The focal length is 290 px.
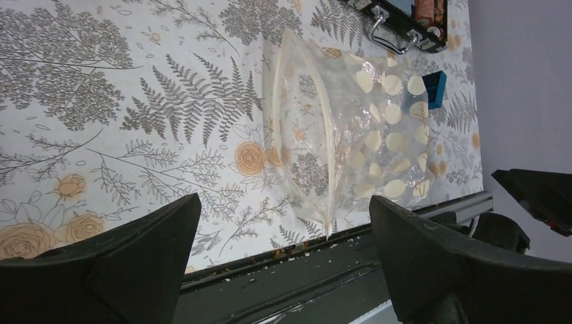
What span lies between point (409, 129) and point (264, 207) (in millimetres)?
233

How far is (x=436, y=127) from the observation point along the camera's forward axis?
0.592m

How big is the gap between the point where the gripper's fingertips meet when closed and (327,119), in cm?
17.4

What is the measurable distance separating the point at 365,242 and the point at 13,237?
0.409 meters

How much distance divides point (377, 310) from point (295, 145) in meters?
0.298

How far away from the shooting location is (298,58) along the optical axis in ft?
1.282

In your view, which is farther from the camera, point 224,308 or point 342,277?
point 342,277

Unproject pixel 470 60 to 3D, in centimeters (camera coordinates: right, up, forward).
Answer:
(44.6, 25.5, 70.0)

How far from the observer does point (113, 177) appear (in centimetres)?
26.2

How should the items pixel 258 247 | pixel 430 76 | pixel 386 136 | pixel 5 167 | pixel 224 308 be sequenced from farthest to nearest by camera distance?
pixel 430 76 → pixel 386 136 → pixel 258 247 → pixel 224 308 → pixel 5 167

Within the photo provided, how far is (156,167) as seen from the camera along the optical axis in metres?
0.284

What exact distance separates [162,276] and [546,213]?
1.327 feet

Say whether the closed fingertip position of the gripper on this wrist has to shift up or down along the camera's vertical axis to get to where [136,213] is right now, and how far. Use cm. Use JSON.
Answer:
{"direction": "down", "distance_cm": 2.7}

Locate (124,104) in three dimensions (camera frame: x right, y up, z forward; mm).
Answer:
(-153, 56, 270)

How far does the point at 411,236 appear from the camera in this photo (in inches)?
3.86

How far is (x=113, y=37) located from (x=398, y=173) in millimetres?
360

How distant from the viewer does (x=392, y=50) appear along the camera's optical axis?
0.510 meters

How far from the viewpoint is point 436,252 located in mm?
82

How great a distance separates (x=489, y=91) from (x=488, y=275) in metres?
0.837

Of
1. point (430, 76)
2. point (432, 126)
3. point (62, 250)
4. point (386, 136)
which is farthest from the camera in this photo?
point (432, 126)

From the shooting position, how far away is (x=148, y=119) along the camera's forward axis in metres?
0.281

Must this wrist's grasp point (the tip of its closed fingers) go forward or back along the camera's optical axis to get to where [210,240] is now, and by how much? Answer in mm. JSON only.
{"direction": "forward", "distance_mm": 162}

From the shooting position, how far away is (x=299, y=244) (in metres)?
0.380

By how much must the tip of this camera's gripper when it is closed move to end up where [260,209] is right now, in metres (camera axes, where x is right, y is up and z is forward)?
(-0.031, -0.035, 0.199)

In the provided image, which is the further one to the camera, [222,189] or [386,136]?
[386,136]

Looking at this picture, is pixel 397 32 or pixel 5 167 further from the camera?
pixel 397 32

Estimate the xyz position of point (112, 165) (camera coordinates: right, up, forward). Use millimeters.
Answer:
(-160, 0, 262)
